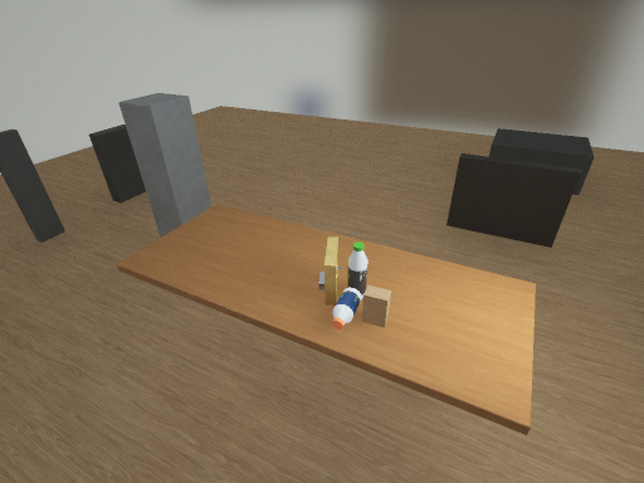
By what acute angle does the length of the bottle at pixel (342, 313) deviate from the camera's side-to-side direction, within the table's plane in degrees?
67
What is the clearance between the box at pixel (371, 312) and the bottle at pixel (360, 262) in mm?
54
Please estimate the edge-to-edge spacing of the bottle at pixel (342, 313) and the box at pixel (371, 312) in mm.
21
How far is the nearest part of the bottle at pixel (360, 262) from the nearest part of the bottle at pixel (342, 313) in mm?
17
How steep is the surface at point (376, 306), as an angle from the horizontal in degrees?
90
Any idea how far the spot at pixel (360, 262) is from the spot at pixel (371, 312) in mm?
141
